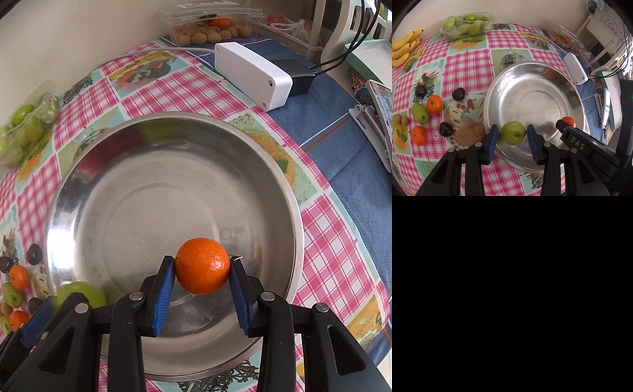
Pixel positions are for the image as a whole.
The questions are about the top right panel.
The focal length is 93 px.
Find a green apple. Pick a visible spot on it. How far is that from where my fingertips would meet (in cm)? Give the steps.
Where the fingertips would meet: pixel (511, 127), depth ≈ 13.1 cm
Green apple: pixel (513, 132), depth ≈ 12.3 cm
Forward = object depth − fingertip depth = 12.3 − 13.1 = -0.8 cm
Right of the fingertips ≈ 0.2 cm
Down from the fingertips ≈ 0.5 cm
Distance = √(forward² + right² + down²) = √((-0.8)² + 0.2² + 0.5²) = 1.0 cm
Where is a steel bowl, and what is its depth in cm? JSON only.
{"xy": [497, 84], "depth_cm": 15.9}
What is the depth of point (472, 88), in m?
0.18
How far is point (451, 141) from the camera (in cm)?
13.6
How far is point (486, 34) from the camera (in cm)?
24.1
